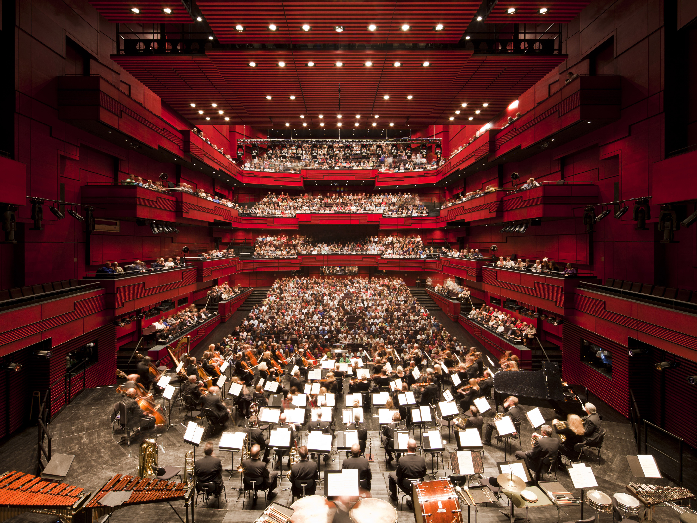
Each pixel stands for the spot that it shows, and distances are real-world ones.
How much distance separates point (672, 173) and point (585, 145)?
5935 millimetres

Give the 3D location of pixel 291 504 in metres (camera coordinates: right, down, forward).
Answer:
(-0.93, 3.95, 5.50)

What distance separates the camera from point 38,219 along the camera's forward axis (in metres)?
8.94

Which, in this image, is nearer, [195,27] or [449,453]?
[449,453]

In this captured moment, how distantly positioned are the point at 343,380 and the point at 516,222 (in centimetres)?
1266

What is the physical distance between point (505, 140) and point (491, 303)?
382 inches

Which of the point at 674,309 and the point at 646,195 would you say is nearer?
the point at 674,309

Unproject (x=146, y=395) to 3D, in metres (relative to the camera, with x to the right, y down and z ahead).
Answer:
(-5.97, 3.94, 9.81)

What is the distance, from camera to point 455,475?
21.1ft

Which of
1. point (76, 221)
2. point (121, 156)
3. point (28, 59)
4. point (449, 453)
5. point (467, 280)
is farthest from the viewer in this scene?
point (467, 280)

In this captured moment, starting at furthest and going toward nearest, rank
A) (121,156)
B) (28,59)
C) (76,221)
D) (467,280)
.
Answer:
(467,280) → (121,156) → (76,221) → (28,59)

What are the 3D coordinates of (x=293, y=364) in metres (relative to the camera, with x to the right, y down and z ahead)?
(-2.02, 3.72, 12.22)

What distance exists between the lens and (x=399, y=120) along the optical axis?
19264mm

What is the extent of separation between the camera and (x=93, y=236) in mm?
12982

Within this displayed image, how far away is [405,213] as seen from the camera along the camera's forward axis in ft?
96.5

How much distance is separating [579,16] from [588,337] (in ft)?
39.5

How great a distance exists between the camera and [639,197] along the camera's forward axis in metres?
10.0

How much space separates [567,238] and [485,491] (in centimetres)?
1210

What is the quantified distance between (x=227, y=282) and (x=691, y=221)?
24.7m

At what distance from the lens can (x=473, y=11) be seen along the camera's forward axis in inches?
396

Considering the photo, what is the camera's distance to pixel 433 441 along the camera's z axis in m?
6.84

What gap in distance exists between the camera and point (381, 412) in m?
8.22

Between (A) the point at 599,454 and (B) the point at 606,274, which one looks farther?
(B) the point at 606,274
